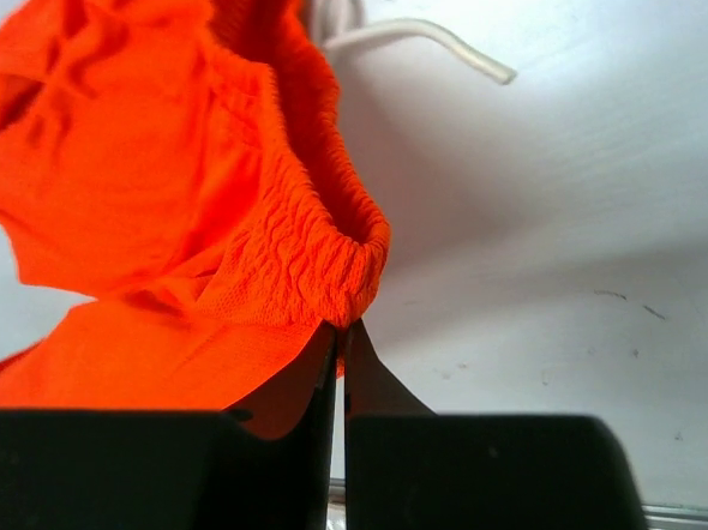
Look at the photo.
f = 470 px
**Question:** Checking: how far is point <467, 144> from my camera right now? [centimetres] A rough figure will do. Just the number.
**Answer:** 24

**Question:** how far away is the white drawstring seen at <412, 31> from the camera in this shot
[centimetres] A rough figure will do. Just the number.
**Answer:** 24

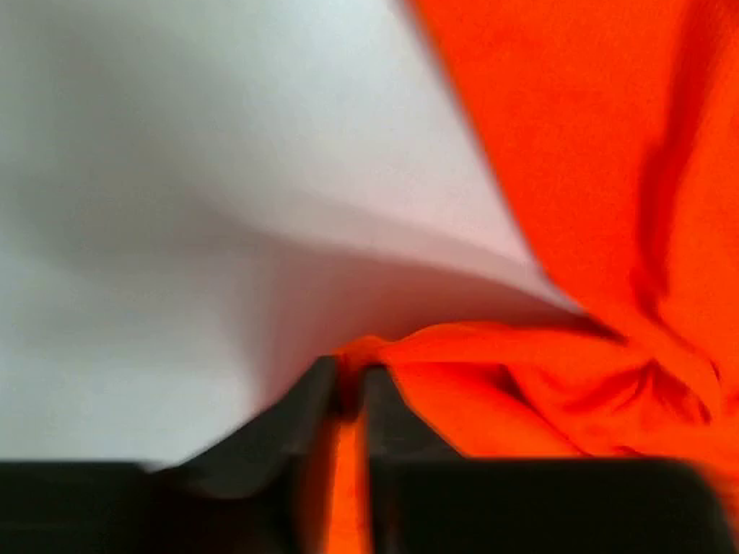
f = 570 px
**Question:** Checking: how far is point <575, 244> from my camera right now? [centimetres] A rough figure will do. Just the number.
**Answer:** 19

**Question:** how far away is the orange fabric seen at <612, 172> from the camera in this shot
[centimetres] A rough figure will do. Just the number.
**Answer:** 18

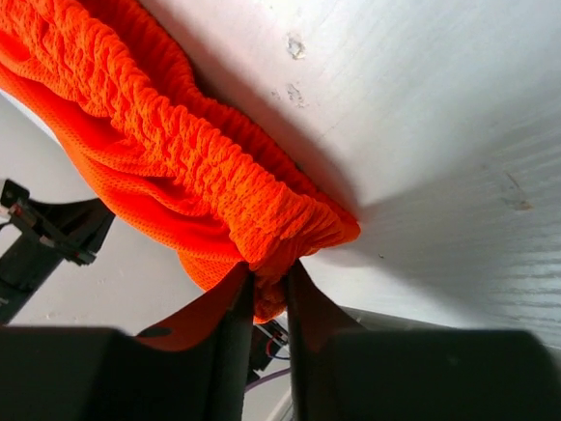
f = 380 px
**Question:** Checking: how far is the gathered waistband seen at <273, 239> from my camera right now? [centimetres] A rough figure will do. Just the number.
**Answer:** 12

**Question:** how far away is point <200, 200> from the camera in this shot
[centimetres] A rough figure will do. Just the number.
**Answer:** 13

